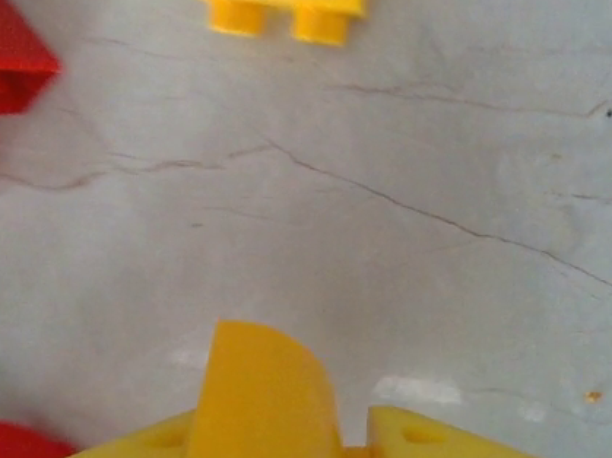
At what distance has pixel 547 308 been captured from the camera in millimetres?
115

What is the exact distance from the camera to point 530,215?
111 millimetres

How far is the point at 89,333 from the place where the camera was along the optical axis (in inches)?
5.35

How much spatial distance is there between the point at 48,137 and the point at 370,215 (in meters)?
0.073

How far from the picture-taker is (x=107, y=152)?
0.124 m

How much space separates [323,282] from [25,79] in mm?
75

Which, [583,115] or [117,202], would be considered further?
[117,202]

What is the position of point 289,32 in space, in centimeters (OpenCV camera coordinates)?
(-0.3, -3.8, 11.1)

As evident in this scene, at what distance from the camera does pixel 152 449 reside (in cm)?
7.5

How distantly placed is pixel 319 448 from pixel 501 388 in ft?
0.195

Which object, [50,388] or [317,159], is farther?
[50,388]

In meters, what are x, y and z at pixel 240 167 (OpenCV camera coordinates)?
(-0.014, -0.013, 0.119)

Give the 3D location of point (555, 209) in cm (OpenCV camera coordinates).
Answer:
(4.7, -0.4, 11.0)

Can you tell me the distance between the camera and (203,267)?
0.414 ft

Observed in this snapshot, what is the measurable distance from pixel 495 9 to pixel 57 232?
0.341 feet

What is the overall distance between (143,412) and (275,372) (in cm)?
6.9

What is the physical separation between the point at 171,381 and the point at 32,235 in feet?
0.156

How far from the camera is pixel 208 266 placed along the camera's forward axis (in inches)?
4.96

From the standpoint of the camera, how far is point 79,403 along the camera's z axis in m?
0.142

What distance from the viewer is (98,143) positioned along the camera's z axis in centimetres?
12.4

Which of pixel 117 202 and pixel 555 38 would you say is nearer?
pixel 555 38
